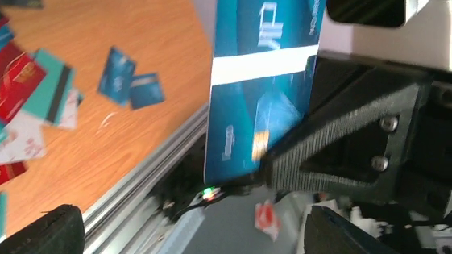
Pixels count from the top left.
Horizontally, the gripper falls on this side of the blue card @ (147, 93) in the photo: right
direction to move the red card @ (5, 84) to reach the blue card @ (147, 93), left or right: right
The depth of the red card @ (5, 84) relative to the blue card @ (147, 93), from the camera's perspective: closer.
